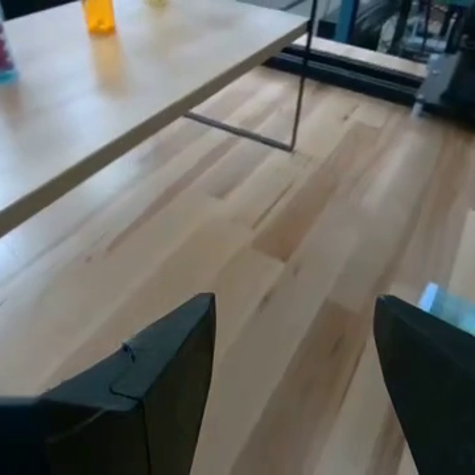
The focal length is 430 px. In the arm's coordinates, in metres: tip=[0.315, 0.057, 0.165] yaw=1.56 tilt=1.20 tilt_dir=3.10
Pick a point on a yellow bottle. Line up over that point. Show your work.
Yellow bottle: pixel (98, 21)
Going straight down, the gripper lands: below the image
Offset right in the image ≈ -0.140 m
Offset up in the image ≈ 0.294 m
Image right, in the arm's axes = (cos(yaw), sin(yaw)) = (cos(1.56), sin(1.56)) = (0.011, 1.000)
Image up, in the arm's axes = (-sin(yaw), cos(yaw)) = (-1.000, 0.011)
Move = offset right · image right + offset up · image up = -0.140 · (0.011, 1.000) + 0.294 · (-1.000, 0.011) = (-0.296, -0.137) m
Target = tip + move = (0.315, 0.057) + (-0.296, -0.137) = (0.019, -0.080) m
Distance to move = √((-0.296)² + (-0.137)²) = 0.326 m
Lined up to begin with (within 0.02 m)? 0.326 ≥ 0.02, so no
